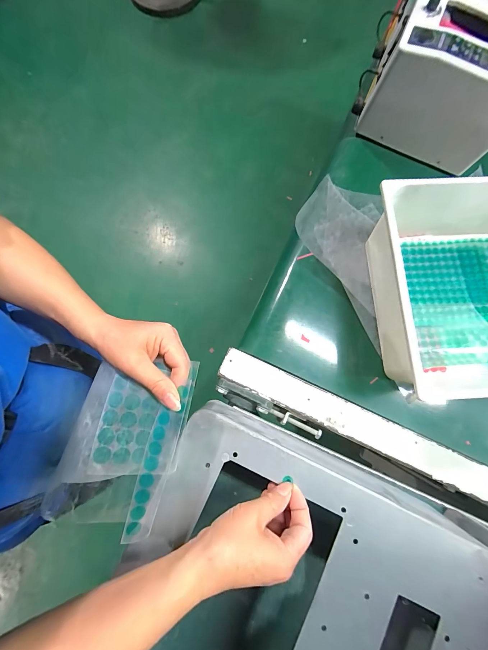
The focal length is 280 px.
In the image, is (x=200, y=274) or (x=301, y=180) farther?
(x=301, y=180)

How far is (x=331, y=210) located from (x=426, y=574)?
48.0 cm

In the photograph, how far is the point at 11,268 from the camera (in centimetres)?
25.7

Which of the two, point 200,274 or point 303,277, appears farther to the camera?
point 200,274

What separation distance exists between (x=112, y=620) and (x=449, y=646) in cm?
30.4

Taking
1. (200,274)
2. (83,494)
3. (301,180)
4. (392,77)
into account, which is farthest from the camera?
(301,180)

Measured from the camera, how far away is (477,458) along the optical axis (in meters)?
0.409

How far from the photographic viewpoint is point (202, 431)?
29.0 cm

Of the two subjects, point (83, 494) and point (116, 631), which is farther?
point (83, 494)

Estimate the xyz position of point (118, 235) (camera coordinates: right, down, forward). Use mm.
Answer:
(-601, -427, 1337)

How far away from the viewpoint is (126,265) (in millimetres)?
1347

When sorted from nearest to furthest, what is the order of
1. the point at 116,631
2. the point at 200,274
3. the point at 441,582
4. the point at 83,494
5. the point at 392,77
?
the point at 116,631, the point at 83,494, the point at 441,582, the point at 392,77, the point at 200,274

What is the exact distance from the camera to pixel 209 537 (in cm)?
22.5

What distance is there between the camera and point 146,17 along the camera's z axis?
1.722 m

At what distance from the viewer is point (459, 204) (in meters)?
0.407

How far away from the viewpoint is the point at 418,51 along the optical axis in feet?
1.254

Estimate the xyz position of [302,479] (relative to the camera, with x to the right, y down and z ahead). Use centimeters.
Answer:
(5.9, 15.8, 28.5)

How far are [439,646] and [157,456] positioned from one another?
1.040ft

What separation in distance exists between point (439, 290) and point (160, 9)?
2235mm

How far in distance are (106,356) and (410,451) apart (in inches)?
16.72

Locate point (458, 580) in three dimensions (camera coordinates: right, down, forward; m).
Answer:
(0.207, 0.246, 0.269)

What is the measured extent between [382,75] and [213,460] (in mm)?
586

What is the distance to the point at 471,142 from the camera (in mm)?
445
